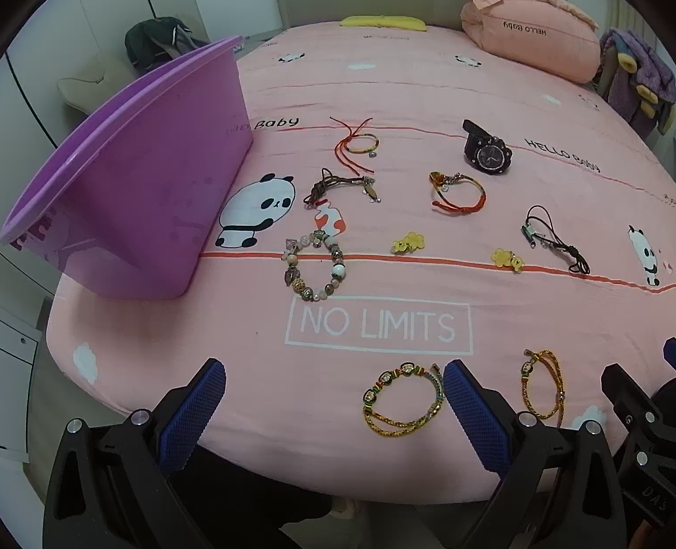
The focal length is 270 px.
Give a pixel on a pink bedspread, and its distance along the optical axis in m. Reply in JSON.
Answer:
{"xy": [423, 101], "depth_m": 0.420}

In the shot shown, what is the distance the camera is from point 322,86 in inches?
19.18

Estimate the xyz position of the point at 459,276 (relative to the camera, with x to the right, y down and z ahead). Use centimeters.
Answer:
(10.9, 0.1, 22.6)

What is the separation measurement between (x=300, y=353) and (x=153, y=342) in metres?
0.163

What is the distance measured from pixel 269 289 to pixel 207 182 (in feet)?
0.481

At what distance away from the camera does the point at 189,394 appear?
76 millimetres

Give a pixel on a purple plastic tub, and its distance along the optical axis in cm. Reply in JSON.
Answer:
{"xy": [150, 176], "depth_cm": 17.0}

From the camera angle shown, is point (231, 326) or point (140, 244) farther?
point (231, 326)

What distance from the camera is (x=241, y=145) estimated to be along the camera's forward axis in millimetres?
342

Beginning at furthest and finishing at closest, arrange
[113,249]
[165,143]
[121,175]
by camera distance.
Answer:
[165,143]
[113,249]
[121,175]

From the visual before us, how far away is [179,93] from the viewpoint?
0.567ft

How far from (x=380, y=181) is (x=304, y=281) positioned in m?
0.152

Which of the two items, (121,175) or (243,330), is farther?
(243,330)

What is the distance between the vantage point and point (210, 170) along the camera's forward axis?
26.8 cm

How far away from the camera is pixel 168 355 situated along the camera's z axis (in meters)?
0.218

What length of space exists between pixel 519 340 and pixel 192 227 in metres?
0.330

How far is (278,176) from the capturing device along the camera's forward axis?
12.68 inches

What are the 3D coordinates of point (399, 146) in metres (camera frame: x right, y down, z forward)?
(0.084, -0.177, 0.336)

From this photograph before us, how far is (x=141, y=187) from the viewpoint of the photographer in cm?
16.1

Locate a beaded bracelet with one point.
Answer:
[313, 267]
